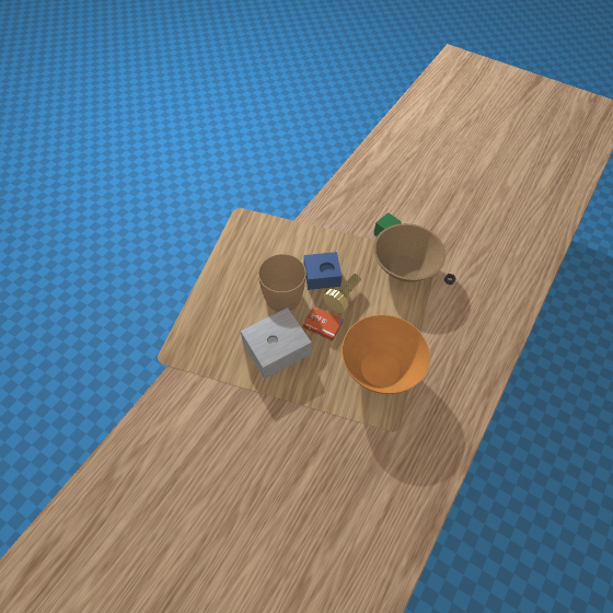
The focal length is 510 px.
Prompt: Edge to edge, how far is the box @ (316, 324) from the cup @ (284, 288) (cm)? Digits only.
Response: 3

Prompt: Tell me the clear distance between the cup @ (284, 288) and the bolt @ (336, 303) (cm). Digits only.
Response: 4

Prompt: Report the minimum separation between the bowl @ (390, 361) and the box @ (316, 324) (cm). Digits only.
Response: 5

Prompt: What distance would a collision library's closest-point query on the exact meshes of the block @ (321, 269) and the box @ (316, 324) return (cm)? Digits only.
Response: 5

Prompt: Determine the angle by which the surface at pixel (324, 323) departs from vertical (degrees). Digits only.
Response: 90

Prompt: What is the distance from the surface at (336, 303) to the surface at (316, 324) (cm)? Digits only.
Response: 5

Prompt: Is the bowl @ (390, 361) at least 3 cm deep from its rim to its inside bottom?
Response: yes

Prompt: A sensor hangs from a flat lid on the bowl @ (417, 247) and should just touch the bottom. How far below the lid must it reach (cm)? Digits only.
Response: 5

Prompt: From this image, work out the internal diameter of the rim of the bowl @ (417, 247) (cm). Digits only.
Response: 13

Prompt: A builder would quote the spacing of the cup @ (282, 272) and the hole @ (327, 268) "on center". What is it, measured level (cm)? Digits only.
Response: 9

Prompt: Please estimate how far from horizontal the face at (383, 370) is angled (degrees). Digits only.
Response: 0

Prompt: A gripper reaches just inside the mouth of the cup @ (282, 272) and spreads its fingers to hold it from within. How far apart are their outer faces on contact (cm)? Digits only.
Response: 8

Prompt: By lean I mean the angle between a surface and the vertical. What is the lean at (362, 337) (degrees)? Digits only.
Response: 33

